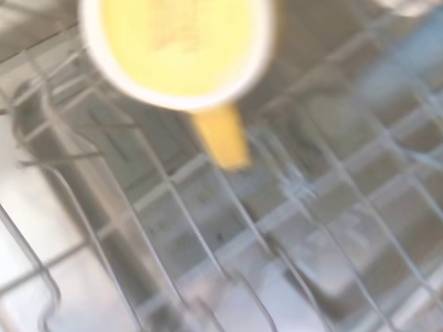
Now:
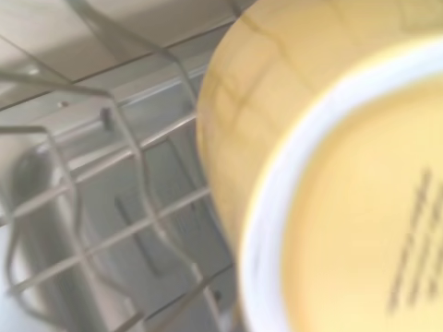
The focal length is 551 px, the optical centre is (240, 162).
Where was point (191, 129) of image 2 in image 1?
hidden
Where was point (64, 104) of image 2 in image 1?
[48, 53]
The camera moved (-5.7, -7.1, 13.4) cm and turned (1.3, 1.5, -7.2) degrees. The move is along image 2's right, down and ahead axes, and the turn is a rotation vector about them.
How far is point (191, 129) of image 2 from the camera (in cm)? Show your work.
Same point in image 1: hidden, so can't triangulate
Depth ≈ 36.1 cm
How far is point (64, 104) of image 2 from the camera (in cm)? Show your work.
Same point in image 1: (48, 53)
Lens distortion: small
Without the rotation = (48, 53) rotated by (-1.3, -1.5, 7.2) degrees = (47, 41)
Shift in y = 41 - 104 = -63 px
Pixels from centre = 41 - 162 = -121 px
Depth = (focal length · move down - pixels from centre · move ahead) / shift = (551 · (-7.1) - (-121) · 13.4) / (-63) = (-3912.1 - (-1621.4)) / (-63) = -2290.7 / (-63) = 36.4 cm
